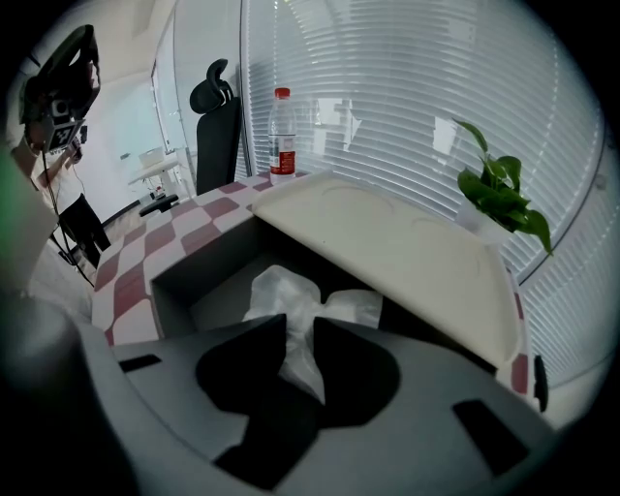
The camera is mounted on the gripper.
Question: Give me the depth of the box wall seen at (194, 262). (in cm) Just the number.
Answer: 11.5

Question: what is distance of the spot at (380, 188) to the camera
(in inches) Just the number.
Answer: 14.2

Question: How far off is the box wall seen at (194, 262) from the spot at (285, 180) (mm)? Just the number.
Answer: 301

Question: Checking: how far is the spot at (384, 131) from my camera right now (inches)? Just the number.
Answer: 10.7

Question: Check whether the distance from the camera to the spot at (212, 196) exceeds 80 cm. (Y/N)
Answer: N

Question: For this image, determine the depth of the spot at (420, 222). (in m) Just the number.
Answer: 0.120

